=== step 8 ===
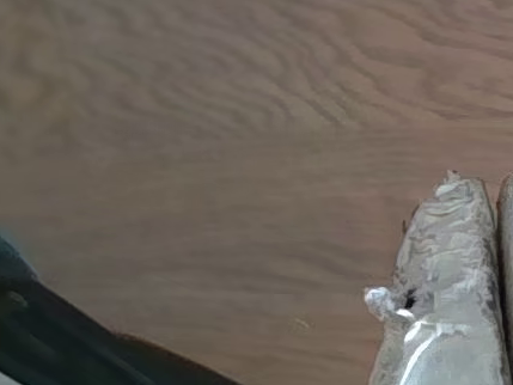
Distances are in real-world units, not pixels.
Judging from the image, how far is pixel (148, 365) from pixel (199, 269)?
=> About 181 millimeters, straight-line.
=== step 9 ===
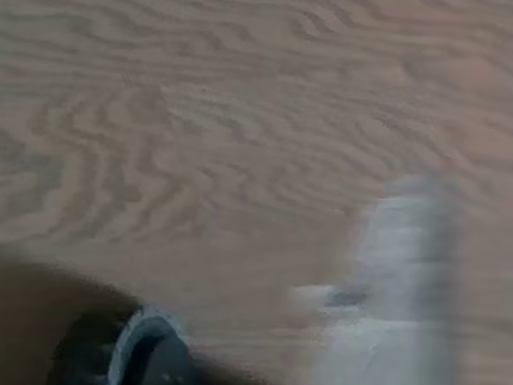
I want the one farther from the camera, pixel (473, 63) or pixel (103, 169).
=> pixel (103, 169)
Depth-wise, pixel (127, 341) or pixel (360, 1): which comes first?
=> Pixel (360, 1), I think.
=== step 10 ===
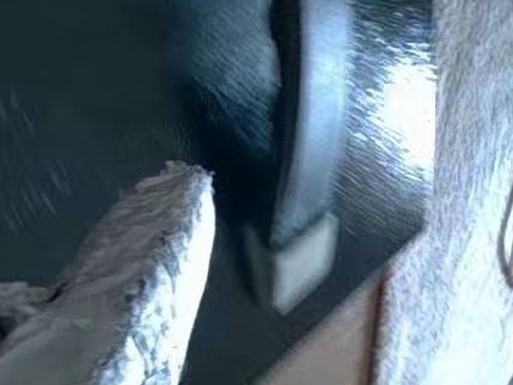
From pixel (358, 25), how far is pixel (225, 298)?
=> I get 86 millimeters.
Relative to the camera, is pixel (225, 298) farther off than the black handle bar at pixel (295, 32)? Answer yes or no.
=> yes
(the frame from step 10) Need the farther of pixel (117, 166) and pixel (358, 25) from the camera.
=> I think pixel (358, 25).
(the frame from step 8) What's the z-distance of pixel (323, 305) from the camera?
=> Estimated at 586 millimeters.
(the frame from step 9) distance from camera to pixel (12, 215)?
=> About 681 millimeters from the camera.
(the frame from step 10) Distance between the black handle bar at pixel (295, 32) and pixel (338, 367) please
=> I get 459 millimeters.
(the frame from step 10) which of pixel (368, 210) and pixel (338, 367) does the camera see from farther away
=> Farther: pixel (338, 367)
